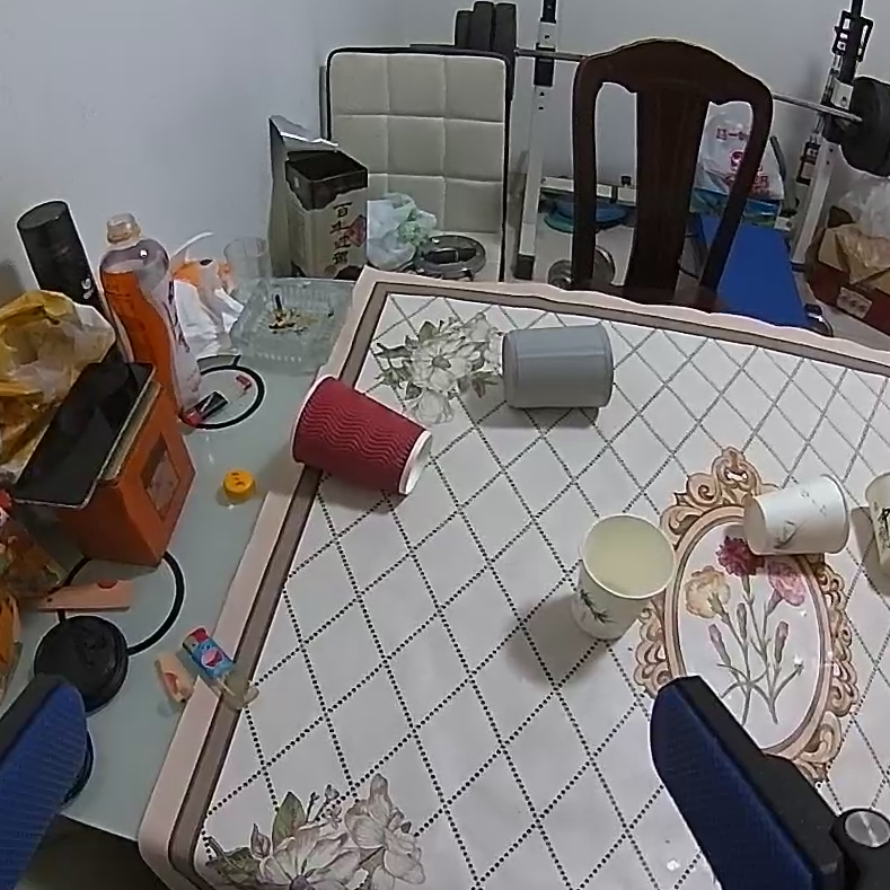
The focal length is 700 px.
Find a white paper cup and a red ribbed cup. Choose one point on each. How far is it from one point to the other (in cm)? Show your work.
White paper cup: at (796, 516), depth ~ 53.5 cm
Red ribbed cup: at (360, 437), depth ~ 61.1 cm
Difference across the image ~ 39.8 cm
Depth difference = 61.1 - 53.5 = 7.6 cm
Distance = sqrt(difference across the image**2 + depth difference**2) = sqrt(39.8**2 + 7.6**2) = 40.5 cm
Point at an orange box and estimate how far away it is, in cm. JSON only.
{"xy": [123, 482], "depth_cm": 53.7}
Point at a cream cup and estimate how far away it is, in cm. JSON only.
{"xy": [625, 574], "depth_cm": 47.8}
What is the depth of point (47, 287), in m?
0.588
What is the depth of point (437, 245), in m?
1.443
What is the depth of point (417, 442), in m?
0.610
